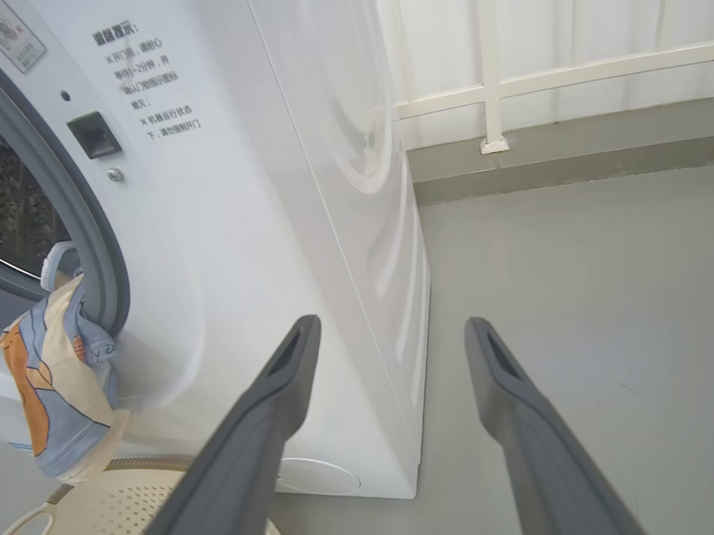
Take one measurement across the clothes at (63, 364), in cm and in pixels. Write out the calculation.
Actual size ≈ 8.3 cm
Endpoints: (14, 380), (116, 347)
Apparent size = √((116 - 14)² + (380 - 347)²) = 107 px
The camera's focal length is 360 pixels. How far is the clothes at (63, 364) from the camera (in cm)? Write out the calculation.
Distance from the camera = focal length · actual size / apparent size = 360 · 8.3 / 107 = 27.9 cm
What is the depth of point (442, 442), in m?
0.45
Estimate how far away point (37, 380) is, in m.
0.28
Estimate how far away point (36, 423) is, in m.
0.29
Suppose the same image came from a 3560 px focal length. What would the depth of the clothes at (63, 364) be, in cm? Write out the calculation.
Distance from the camera = focal length · actual size / apparent size = 3560 · 8.3 / 107 = 276.1 cm
